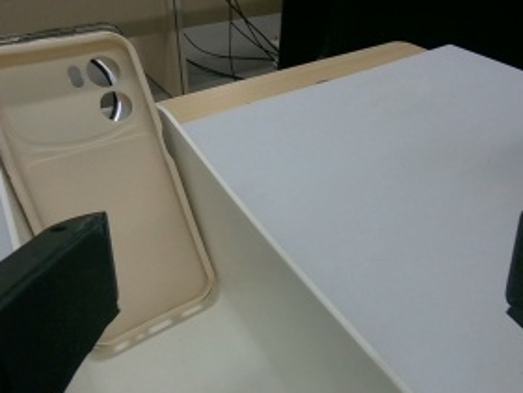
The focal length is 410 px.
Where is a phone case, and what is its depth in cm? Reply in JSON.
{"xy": [64, 88], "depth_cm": 22.4}
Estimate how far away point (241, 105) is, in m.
0.51
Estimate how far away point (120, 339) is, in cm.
23.2
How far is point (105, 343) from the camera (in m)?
0.23
